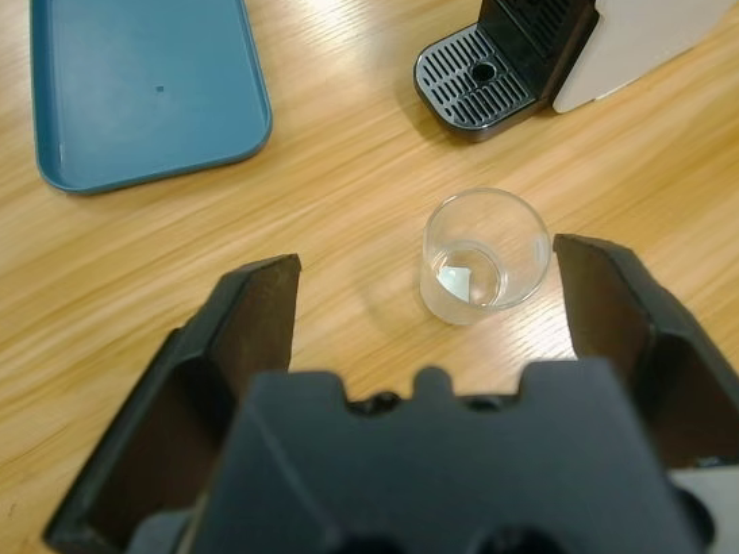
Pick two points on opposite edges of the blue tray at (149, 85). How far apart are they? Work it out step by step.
True span ≈ 17.2 cm
Opposite edges: (33, 82), (251, 33)
Span in pixels = √((251 − 33)² + (82 − 33)²) = 223 px
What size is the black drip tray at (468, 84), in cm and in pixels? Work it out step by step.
True span ≈ 8.4 cm
Opposite edges: (437, 42), (498, 124)
Span in pixels = √((498 − 437)² + (124 − 42)²) = 102 px
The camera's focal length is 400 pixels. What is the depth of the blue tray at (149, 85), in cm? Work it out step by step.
Distance from the camera = focal length × true span ÷ span in pixels = 400 × 17.2 ÷ 223 = 30.9 cm
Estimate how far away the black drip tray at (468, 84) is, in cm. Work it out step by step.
Distance from the camera = focal length × true span ÷ span in pixels = 400 × 8.4 ÷ 102 = 32.9 cm
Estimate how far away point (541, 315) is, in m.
0.30
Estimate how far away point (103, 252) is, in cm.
28.4
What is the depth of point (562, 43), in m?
0.26
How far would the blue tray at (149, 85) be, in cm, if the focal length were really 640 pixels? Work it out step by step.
Distance from the camera = focal length × true span ÷ span in pixels = 640 × 17.2 ÷ 223 = 49.4 cm
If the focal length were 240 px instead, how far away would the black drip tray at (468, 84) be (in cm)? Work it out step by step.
Distance from the camera = focal length × true span ÷ span in pixels = 240 × 8.4 ÷ 102 = 19.8 cm
